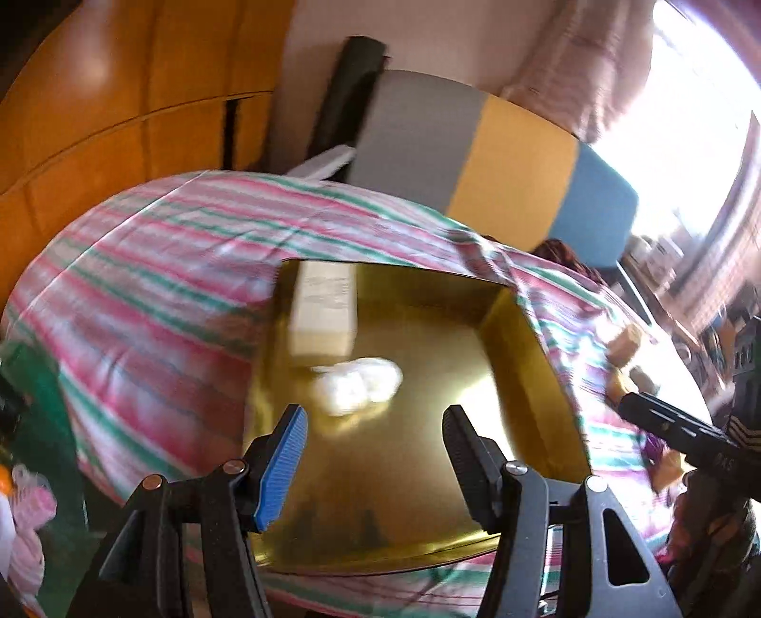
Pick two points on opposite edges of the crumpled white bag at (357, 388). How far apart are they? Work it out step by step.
True size ≈ 4.0 cm
Edges: (352, 360), (362, 409)
Size in pixels = √((362 − 352)² + (409 − 360)²) = 50 px
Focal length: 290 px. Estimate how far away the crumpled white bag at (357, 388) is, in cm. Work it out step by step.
Distance = focal length × true size ÷ size in pixels = 290 × 4.0 ÷ 50 = 23.2 cm
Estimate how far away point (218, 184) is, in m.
0.471
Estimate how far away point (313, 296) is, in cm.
25.1
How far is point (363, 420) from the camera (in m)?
0.239
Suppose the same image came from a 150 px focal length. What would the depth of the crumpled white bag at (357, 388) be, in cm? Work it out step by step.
Distance = focal length × true size ÷ size in pixels = 150 × 4.0 ÷ 50 = 12.0 cm
